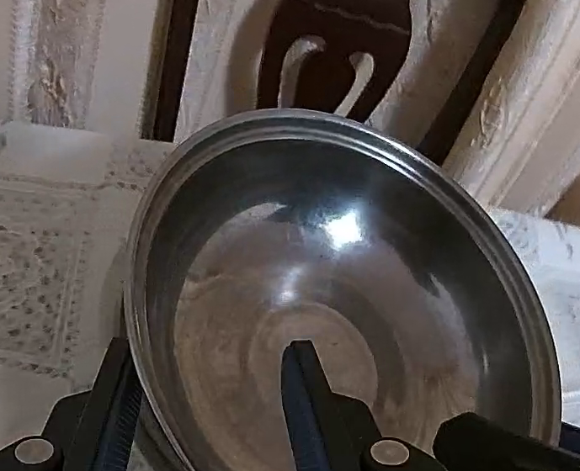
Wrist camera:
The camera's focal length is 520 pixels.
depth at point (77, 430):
8.2 centimeters.
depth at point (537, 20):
44.7 centimeters.
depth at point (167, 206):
12.5 centimeters.
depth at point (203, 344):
14.6 centimeters.
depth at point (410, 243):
18.8 centimeters.
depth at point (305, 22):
51.4 centimeters.
